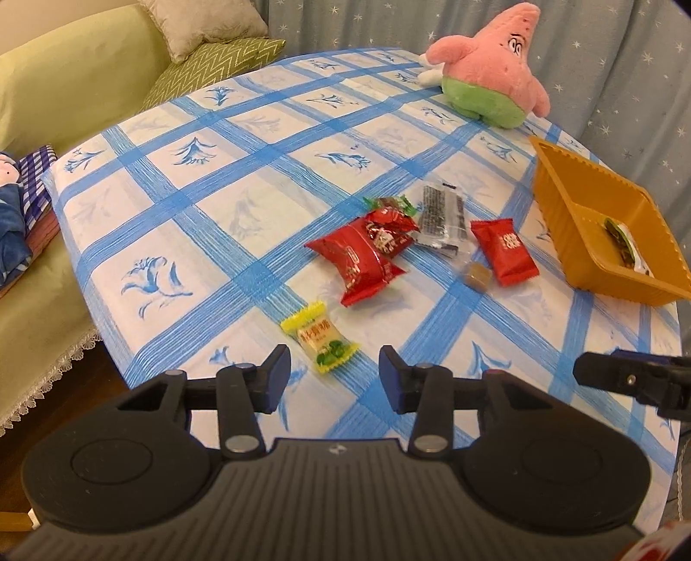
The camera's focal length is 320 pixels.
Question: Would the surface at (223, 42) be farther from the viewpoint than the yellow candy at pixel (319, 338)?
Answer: Yes

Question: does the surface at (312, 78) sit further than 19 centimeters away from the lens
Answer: Yes

